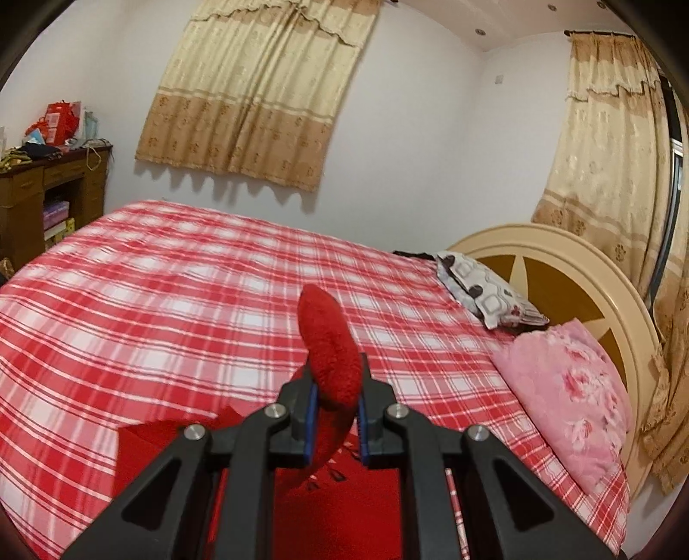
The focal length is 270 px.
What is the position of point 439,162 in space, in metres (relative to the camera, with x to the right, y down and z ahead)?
(0.858, -1.105, 1.895)

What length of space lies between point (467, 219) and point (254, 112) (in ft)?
5.427

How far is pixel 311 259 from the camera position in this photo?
37.41 inches

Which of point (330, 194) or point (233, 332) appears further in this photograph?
point (330, 194)

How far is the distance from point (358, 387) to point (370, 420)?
0.018 meters

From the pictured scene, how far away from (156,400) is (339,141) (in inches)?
76.82

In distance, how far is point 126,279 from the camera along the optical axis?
47.9 centimetres

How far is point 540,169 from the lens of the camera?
1022mm

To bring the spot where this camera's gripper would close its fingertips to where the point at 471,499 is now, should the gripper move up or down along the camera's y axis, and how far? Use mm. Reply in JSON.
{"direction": "down", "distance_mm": 17}

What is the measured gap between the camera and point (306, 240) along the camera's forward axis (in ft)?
3.733

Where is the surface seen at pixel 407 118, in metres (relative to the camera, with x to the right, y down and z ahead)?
(0.559, -1.384, 1.689)

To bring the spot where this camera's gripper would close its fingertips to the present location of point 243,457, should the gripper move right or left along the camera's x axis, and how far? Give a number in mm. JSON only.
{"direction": "left", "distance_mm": 24}

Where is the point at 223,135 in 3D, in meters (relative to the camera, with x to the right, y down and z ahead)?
(-0.791, -1.116, 1.479)

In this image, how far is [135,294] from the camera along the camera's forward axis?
45.3 centimetres

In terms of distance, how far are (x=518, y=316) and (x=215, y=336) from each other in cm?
107.0

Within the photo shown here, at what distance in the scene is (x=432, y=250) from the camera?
193.0cm

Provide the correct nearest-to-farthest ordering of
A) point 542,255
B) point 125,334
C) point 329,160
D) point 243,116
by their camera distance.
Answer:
point 125,334 → point 542,255 → point 243,116 → point 329,160

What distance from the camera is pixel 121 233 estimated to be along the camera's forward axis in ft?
2.078

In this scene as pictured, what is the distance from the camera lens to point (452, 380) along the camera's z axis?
0.576 metres

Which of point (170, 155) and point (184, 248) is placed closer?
point (184, 248)

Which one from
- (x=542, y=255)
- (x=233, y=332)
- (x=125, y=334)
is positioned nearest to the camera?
(x=125, y=334)

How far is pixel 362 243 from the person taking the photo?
7.094 feet

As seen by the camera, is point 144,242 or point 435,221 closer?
point 144,242

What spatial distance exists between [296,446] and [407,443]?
31 mm

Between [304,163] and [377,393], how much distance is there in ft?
6.323

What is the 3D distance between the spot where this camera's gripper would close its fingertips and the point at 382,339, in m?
0.533

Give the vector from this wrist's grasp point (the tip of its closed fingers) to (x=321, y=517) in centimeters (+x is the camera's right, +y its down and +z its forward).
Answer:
(-1.8, 23.7, 10.6)
